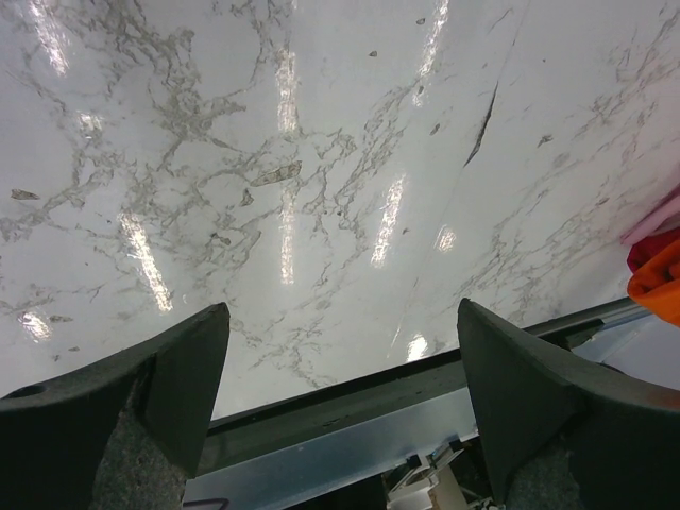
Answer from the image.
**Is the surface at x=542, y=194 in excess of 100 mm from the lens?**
yep

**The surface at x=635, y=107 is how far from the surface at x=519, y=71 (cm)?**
11.3 cm

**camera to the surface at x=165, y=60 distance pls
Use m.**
0.149 m

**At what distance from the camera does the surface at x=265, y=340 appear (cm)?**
32.7 cm

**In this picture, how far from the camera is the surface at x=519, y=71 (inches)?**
8.2 in

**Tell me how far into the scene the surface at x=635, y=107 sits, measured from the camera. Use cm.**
26.4 cm

